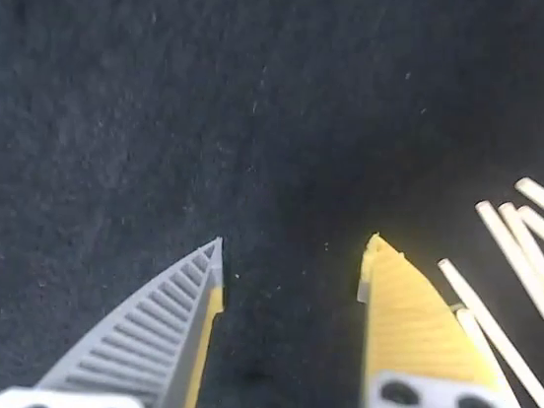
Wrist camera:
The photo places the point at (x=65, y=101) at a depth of 14.0 cm.
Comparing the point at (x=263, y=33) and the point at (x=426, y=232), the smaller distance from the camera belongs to the point at (x=263, y=33).
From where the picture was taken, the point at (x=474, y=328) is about 17.4 cm away.
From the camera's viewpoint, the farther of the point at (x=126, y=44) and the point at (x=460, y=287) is the point at (x=460, y=287).
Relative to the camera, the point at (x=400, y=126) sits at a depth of 15.0 cm.
